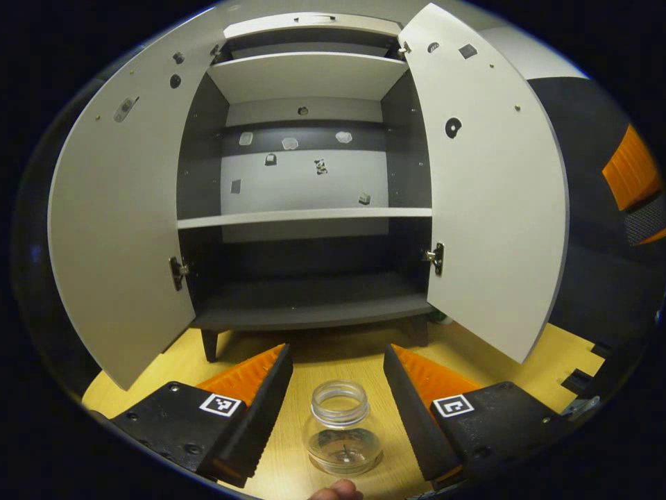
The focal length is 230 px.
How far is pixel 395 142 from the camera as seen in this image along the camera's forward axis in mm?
529

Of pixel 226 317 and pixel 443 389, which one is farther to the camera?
pixel 226 317

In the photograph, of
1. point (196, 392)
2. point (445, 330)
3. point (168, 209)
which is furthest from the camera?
point (445, 330)

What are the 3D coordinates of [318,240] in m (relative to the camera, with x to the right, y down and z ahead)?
(-0.039, -0.028, 0.575)

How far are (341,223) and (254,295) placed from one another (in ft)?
0.981

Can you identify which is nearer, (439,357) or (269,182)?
(439,357)

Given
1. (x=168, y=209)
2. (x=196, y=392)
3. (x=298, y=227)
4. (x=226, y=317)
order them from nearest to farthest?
(x=196, y=392)
(x=168, y=209)
(x=226, y=317)
(x=298, y=227)

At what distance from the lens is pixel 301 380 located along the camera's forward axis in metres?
0.338

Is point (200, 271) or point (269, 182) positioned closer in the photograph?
point (200, 271)

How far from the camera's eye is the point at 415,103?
37.9cm

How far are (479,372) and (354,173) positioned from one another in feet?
2.098

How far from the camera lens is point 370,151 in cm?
59.7

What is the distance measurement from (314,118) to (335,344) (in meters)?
0.694

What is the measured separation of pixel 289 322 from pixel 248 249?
291 millimetres

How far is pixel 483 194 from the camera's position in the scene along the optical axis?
9.17 inches

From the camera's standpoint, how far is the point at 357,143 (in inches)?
23.14

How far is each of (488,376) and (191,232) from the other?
0.636m

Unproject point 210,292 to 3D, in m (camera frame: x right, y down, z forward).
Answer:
(-0.274, 0.106, 0.433)

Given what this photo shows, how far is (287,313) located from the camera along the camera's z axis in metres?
0.370

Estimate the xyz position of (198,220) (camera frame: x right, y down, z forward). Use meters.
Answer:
(-0.212, -0.054, 0.303)

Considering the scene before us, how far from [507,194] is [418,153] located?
28.0cm

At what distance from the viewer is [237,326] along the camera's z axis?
33.0 centimetres

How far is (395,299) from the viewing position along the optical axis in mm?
406
